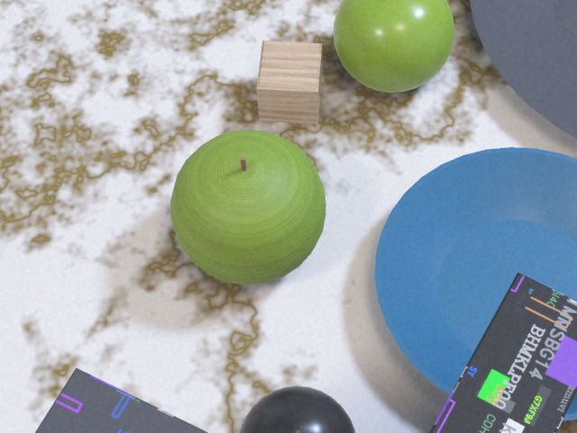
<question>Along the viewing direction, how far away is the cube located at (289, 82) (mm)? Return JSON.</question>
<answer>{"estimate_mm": 601}</answer>
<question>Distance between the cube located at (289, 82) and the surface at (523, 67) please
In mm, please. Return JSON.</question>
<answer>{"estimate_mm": 141}</answer>
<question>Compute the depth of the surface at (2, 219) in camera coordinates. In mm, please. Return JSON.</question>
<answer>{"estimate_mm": 602}</answer>
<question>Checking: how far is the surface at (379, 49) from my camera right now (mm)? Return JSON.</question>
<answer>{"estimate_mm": 590}</answer>
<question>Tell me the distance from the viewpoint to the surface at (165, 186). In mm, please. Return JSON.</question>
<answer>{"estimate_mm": 610}</answer>
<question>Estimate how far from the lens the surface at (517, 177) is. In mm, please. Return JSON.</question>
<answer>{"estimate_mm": 589}</answer>
